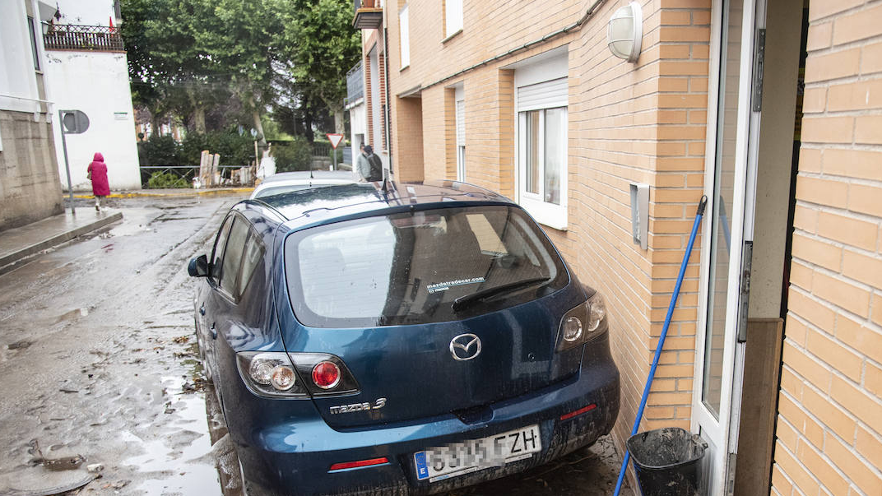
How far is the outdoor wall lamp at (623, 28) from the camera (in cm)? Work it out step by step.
Edge pixels: (632, 1), (632, 62)
Actual size ~ 33.1 cm
Size in the image = 62 - 1 = 61 px
Focal length ~ 780 px
Distance = focal length * actual size / size in the image = 780 * 33.1 / 61 = 423.2 cm
